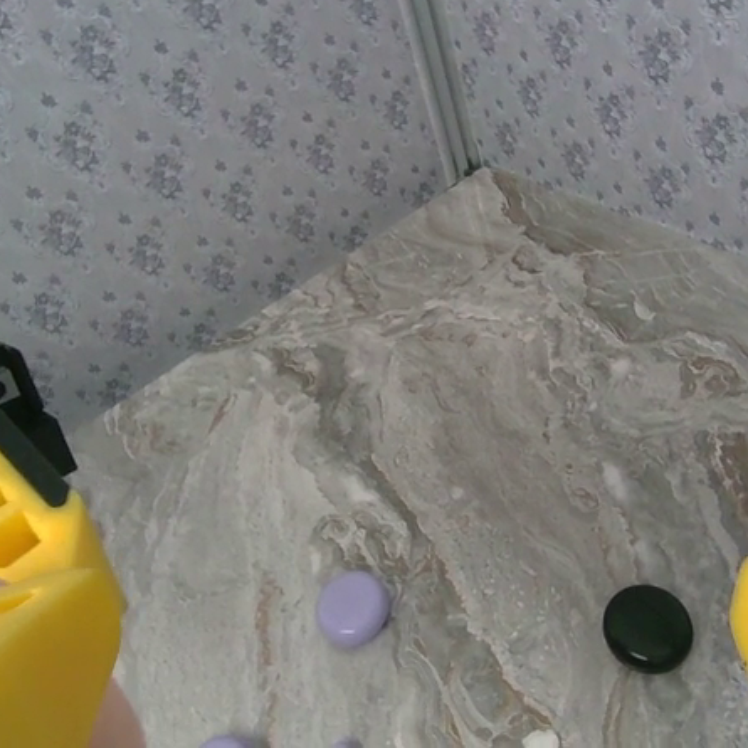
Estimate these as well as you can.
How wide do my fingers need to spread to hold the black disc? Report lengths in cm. Approx. 4.7cm
